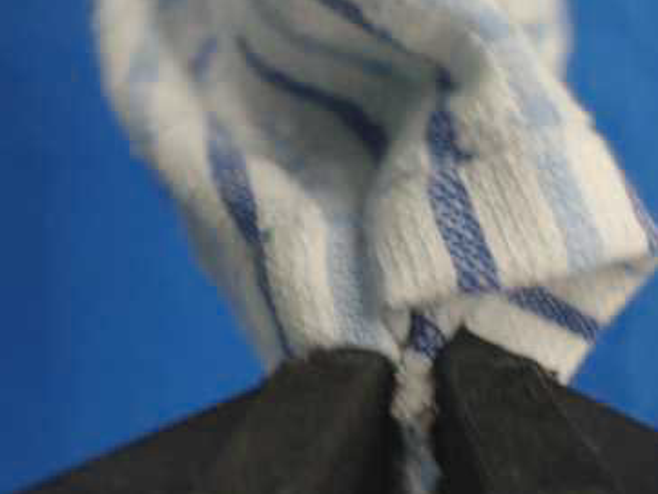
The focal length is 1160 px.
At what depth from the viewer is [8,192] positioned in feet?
1.22

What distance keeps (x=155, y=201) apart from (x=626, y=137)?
158 millimetres

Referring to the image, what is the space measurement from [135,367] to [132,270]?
0.101 ft

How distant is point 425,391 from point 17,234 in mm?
265

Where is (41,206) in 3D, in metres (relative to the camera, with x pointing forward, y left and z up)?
(0.373, 0.091, 0.012)

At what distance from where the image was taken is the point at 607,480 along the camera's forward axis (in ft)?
0.31

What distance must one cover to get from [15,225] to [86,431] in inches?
2.71

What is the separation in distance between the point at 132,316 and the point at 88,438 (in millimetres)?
40

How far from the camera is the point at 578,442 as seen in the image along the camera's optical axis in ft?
0.34

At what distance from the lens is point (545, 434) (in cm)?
10.5

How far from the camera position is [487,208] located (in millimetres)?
127

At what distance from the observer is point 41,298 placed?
0.37 metres

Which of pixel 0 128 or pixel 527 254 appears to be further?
pixel 0 128

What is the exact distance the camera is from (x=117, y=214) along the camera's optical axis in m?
0.37

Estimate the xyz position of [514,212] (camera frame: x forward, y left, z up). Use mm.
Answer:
(126, -20, 4)

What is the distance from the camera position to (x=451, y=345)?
0.13m

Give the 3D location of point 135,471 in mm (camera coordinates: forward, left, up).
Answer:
(99, 16, -19)

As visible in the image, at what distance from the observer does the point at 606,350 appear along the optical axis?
382 mm
